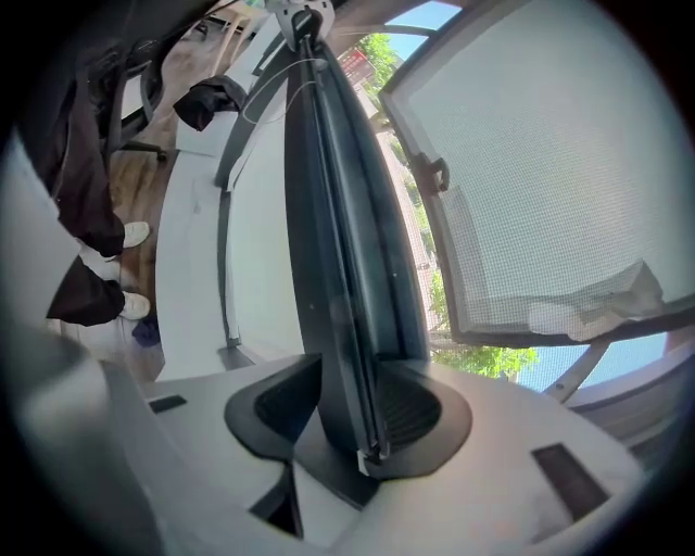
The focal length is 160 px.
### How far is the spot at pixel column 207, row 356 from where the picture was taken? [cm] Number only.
56.9

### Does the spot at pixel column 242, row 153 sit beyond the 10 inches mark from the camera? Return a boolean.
True

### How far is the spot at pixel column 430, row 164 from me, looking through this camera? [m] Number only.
0.332

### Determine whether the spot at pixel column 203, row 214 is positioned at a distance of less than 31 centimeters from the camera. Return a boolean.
False

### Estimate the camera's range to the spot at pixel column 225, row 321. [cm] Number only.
65.9

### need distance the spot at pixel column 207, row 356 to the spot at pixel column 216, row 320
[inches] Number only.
6.9

